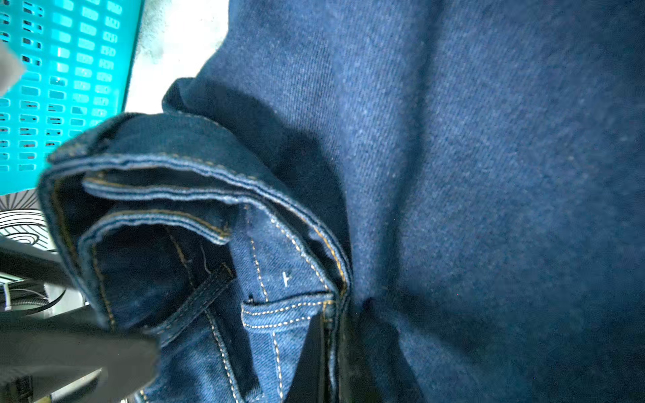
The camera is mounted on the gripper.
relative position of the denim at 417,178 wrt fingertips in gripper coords Right by 32 millimeters, then up by 59 millimeters, then forward by 11 millimeters.
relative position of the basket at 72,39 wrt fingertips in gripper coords Left by 198 millimeters, then up by 114 millimeters, then forward by 146 millimeters.
